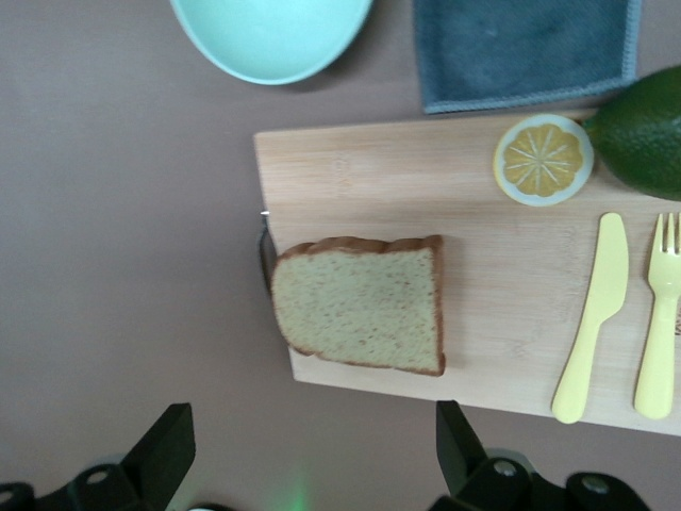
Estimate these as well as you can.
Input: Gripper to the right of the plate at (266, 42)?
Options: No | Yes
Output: Yes
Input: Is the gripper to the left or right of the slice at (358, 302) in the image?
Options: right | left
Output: left
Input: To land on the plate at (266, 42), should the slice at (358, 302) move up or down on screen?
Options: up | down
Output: up
